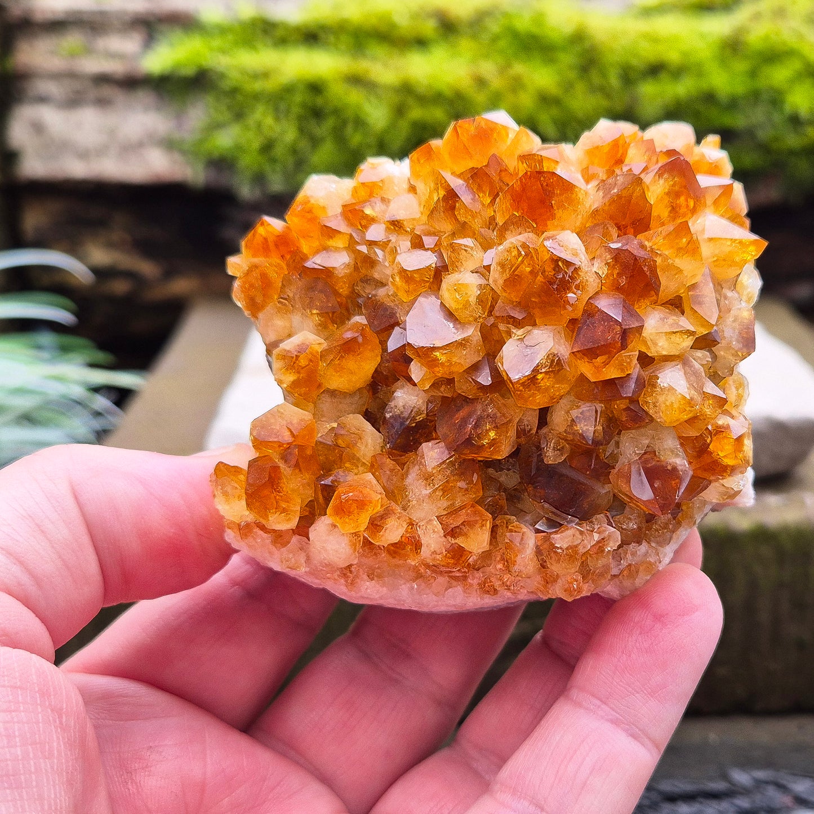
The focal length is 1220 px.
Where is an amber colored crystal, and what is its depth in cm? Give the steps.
Location: (497, 368)
Opposite edges: (228, 530), (746, 213)
Apparent span = √((746 − 228)² + (530 − 213)²) = 607 px
Real span ≈ 9.0 cm
Depth = focal length × real span ÷ apparent span = 1220 × 9.0 ÷ 607 = 18.1 cm
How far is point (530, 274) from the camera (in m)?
0.17
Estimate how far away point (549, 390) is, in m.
0.17
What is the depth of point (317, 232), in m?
0.19
